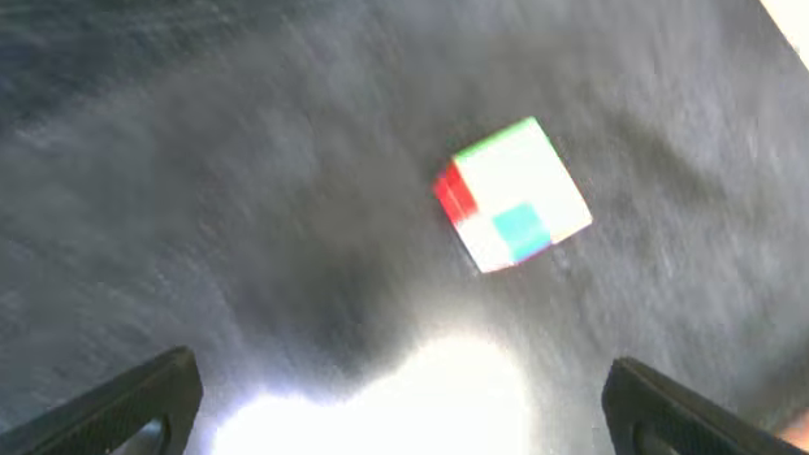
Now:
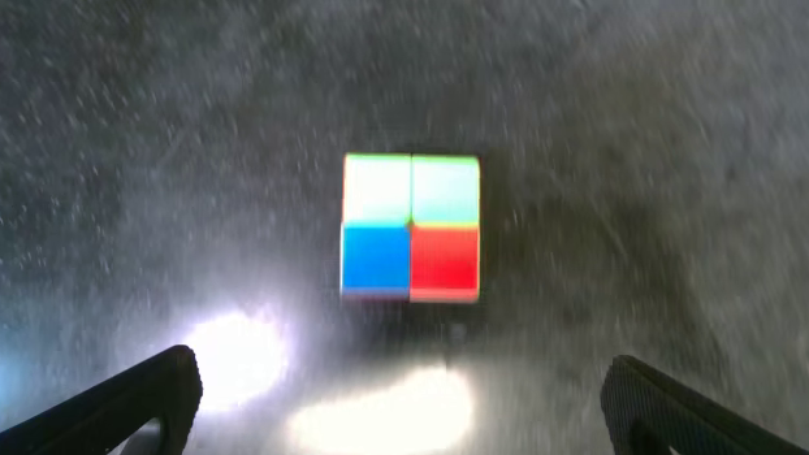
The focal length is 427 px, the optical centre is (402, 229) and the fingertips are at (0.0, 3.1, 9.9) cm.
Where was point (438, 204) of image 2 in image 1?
[533, 169]
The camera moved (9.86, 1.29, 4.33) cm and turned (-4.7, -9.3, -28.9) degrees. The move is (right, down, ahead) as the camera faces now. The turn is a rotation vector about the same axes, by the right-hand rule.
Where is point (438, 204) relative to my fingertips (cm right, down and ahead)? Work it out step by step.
Match in image 1: (533, 169)
Lens distortion: small
Without the rotation = (533, 169) rotated by (4.7, 9.3, 28.9) degrees = (635, 224)
Disparity in x = 635 - 438 = 197 px
Pixels from centre = 635 - 402 = 233 px
Depth = (focal length · move right - pixels from centre · move ahead) / disparity = (427 · 9.86 - 233 · 4.33) / 197 = (4210.22 - 1008.89) / 197 = 3201.33 / 197 = 16.3 cm
Right of the camera = (x - centre x) · depth / focal length = (438 - 402) · 16.3 / 427 = 1.4 cm
Down from the camera = (y - centre y) · depth / focal length = (204 - 229) · 16.3 / 427 = -1.0 cm
From the fingertips = (right, down, depth) - fingertips = (1.4, -1.0, 16.3) - (0.0, 3.1, 9.9) = (1.4, -4.1, 6.4) cm
Would the fingertips close on that exact spot? no
